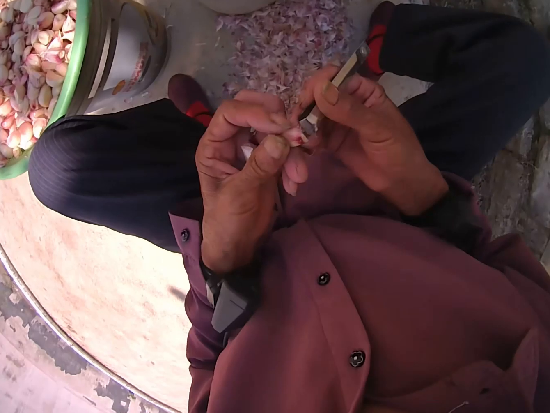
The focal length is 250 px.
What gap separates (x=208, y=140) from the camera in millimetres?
176

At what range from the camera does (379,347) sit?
0.449ft

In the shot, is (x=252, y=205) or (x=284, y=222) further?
(x=284, y=222)

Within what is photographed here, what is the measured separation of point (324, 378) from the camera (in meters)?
0.144

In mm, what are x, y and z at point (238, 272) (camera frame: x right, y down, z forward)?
(-36, 65, 240)

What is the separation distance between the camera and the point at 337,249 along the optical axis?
0.720 feet

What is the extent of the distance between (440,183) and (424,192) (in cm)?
2.3

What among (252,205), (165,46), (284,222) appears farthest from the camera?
(165,46)

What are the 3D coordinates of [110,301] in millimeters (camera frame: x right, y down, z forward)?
(-821, 493, 1006)

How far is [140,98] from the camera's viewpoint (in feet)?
1.906

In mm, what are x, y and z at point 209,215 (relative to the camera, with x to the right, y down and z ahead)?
(-52, 7, 198)

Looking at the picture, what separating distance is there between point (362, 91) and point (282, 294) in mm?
190

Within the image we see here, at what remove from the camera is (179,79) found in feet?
1.787

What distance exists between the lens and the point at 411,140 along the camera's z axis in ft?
0.564

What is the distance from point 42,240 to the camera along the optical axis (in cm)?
82.2

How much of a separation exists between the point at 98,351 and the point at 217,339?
79.00 inches

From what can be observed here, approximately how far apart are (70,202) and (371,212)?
0.328m

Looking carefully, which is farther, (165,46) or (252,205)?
(165,46)

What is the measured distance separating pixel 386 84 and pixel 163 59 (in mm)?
608

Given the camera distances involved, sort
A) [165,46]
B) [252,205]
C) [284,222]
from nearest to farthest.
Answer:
[252,205] → [284,222] → [165,46]

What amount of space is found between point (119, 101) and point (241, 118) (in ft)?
2.063

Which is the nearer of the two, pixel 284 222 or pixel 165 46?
pixel 284 222

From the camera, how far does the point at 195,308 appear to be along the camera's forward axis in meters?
0.262
